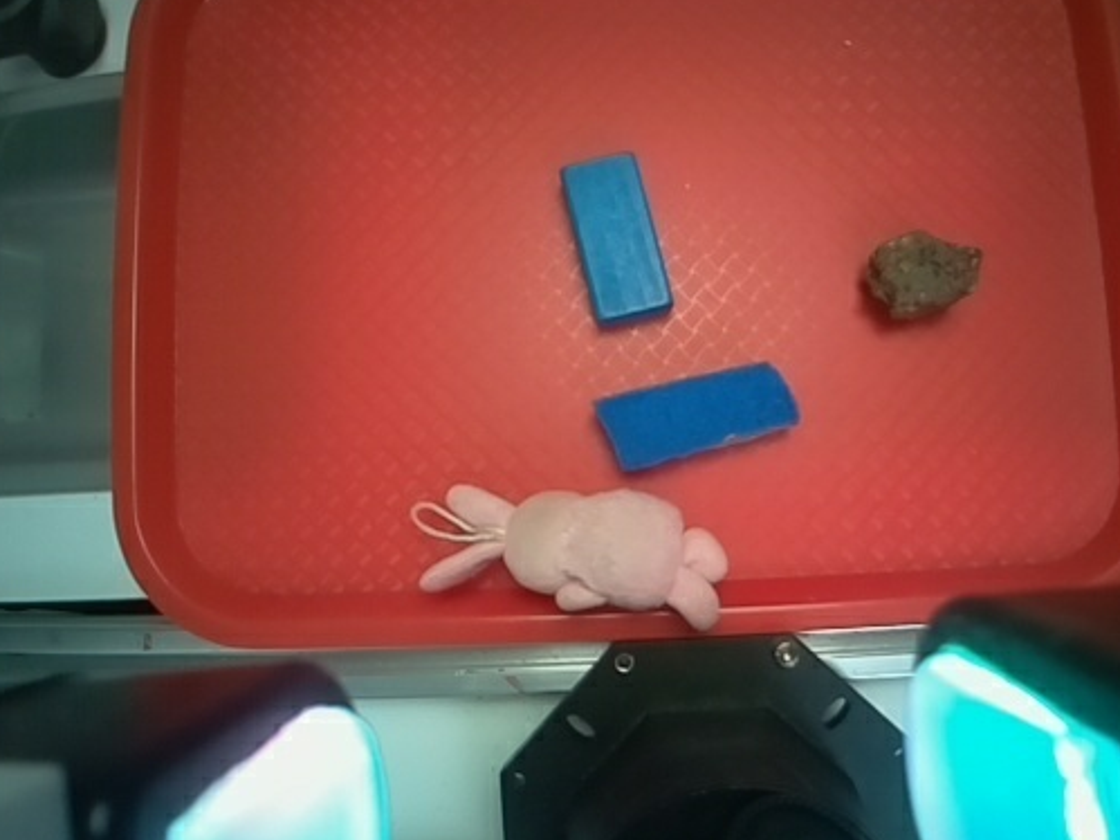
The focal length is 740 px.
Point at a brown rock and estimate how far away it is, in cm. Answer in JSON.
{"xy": [923, 270], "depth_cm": 27.4}
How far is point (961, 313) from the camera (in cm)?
28.9
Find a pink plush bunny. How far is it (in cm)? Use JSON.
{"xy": [584, 546], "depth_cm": 24.9}
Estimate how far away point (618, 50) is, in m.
0.294
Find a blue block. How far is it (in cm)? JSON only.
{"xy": [616, 239], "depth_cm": 28.2}
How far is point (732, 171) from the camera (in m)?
0.291
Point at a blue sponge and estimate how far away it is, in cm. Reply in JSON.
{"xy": [699, 416], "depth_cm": 27.7}
